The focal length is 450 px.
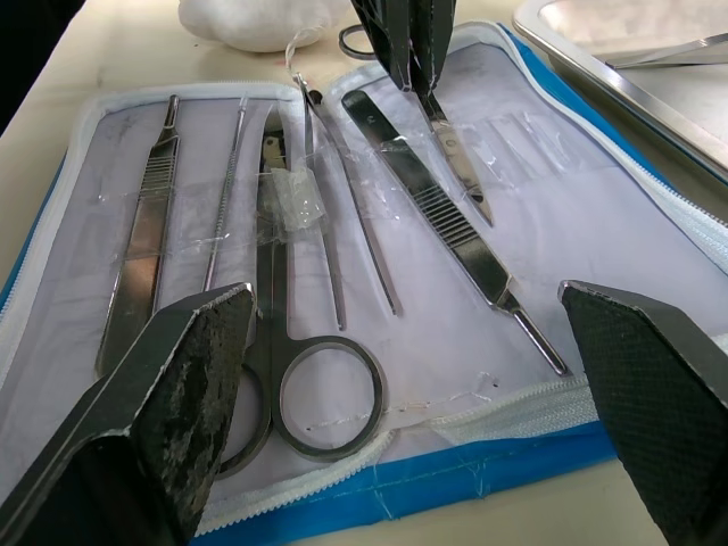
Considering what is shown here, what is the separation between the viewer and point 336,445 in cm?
9.0

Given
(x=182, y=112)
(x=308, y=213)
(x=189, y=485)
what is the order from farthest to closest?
(x=182, y=112)
(x=308, y=213)
(x=189, y=485)

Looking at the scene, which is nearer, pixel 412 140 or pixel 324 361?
pixel 324 361

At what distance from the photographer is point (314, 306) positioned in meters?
0.11

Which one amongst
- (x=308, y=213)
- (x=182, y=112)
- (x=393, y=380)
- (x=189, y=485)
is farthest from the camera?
(x=182, y=112)

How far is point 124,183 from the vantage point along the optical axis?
14.9 centimetres

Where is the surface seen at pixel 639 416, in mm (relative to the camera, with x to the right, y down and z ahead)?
(45, 24, 72)

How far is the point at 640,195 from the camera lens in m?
0.13

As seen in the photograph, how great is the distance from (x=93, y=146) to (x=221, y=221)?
7.6 centimetres

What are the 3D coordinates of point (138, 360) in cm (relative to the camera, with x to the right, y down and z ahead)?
(-3.2, 1.3, 6.4)

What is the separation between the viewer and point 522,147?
15.4 cm

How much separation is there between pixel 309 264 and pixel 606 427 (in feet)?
0.25

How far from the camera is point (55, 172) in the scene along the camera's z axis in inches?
6.10

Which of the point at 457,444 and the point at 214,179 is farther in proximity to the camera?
the point at 214,179

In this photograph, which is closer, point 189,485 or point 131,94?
point 189,485

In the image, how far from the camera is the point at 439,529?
0.261 feet

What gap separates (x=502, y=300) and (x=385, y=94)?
11.2cm

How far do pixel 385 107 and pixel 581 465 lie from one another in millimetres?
144

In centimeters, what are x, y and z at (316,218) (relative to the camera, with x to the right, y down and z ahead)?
(-1.3, -1.5, 13.3)

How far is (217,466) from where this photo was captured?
79mm

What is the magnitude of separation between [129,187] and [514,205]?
0.406 ft

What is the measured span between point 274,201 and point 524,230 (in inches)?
2.95

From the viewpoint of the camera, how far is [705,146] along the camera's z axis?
14.3 cm
